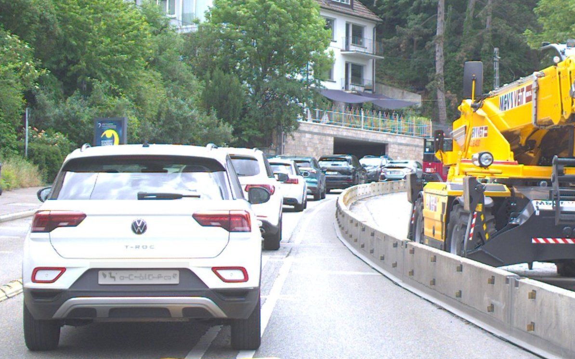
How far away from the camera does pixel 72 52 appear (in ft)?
220

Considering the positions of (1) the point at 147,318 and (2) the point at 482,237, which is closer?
(1) the point at 147,318

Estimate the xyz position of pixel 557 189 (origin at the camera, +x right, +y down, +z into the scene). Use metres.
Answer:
(3.17, 0.12, 19.36)

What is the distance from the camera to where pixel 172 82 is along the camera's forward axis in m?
78.2

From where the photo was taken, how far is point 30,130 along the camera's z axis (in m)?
58.4

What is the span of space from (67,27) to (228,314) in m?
54.6

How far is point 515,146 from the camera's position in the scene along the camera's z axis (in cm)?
2060

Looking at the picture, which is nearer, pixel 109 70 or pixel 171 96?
pixel 109 70

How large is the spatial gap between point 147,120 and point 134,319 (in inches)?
2109

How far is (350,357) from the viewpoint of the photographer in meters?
12.2

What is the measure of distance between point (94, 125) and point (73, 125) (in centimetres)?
81

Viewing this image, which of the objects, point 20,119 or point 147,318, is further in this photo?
point 20,119

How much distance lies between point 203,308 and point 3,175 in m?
36.2

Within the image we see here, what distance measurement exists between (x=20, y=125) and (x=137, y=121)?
4.98 m

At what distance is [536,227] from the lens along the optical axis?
18252 millimetres

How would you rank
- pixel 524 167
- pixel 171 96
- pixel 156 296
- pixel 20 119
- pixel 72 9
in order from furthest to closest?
pixel 171 96
pixel 72 9
pixel 20 119
pixel 524 167
pixel 156 296

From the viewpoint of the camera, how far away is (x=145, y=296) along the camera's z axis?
37.1 feet

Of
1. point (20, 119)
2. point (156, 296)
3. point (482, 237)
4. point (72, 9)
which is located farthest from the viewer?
point (72, 9)

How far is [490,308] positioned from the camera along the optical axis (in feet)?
49.8

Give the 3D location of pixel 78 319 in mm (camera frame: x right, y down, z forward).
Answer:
(-1440, 959, 11381)

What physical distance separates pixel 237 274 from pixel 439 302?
6176 mm

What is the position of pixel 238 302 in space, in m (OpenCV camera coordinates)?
(-0.34, 0.85, 11.51)

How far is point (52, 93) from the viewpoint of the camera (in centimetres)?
6314
